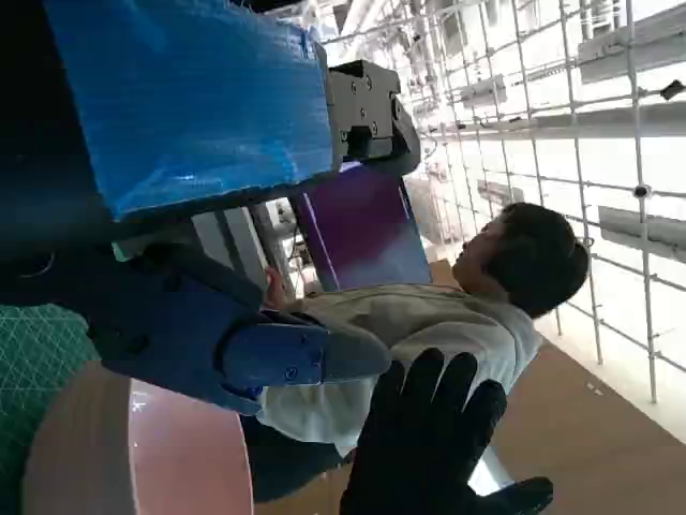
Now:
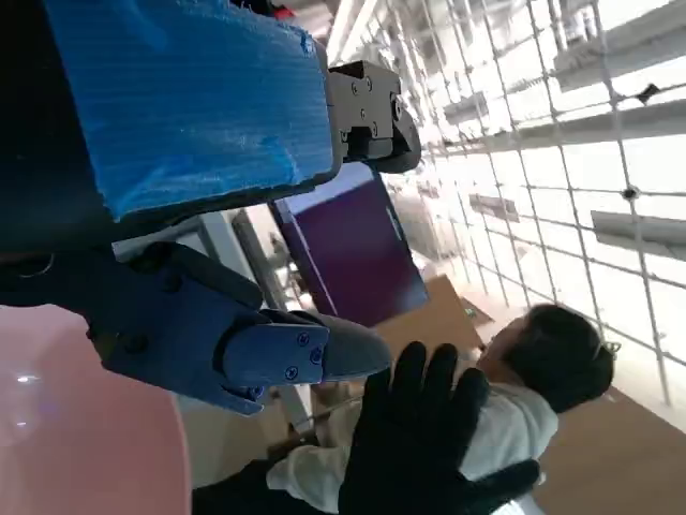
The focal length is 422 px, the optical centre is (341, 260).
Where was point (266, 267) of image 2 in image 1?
[272, 236]
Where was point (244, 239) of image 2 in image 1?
[255, 212]
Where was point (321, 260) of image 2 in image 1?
[328, 234]
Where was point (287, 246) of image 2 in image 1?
[295, 217]
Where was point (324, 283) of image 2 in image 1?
[329, 257]
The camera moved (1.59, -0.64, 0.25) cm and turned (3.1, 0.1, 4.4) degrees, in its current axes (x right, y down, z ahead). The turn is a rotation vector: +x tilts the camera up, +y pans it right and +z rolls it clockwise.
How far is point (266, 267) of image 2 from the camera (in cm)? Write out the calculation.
In image 1: (272, 236)
Lens distortion: small
Corrected for the turn = (272, 236) rotated by (-3.1, -0.1, -4.4) degrees = (271, 264)
Parallax in x = 271 - 266 = 5 px, too small to triangulate
Depth ≈ 127.0 cm
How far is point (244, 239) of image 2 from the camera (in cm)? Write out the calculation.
In image 1: (255, 212)
Lens distortion: small
Corrected for the turn = (255, 212) rotated by (-3.1, -0.1, -4.4) degrees = (252, 242)
Parallax in x = 252 - 244 = 8 px, too small to triangulate
Depth ≈ 121.5 cm
